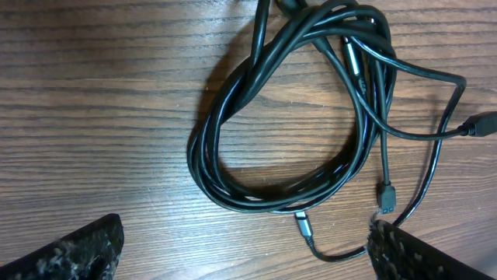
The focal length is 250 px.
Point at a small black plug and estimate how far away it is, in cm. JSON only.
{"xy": [480, 124], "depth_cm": 18.5}
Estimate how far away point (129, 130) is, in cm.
14.7
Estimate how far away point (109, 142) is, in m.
0.148
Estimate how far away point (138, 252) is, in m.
0.195
